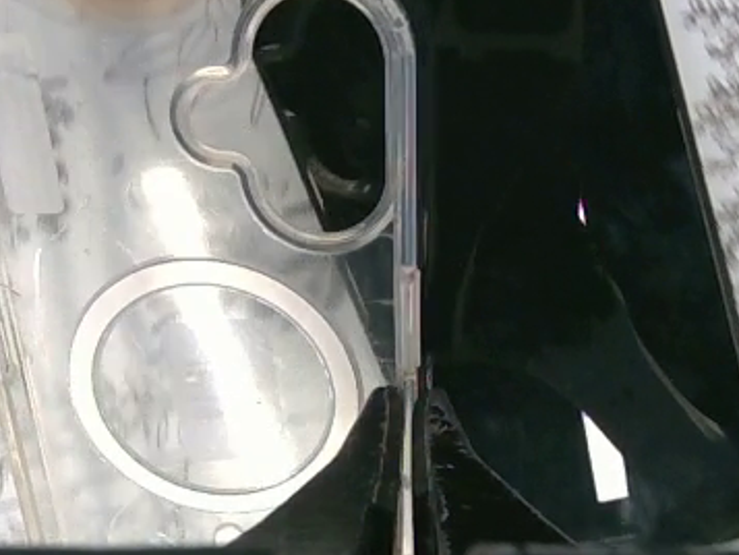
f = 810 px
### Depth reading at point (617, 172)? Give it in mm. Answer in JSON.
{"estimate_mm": 150}

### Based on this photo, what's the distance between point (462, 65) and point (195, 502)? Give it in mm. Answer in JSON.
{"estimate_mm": 111}

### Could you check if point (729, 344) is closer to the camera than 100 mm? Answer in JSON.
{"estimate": false}

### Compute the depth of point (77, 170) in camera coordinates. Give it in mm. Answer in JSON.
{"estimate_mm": 163}

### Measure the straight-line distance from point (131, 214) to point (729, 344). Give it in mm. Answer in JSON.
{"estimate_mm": 122}

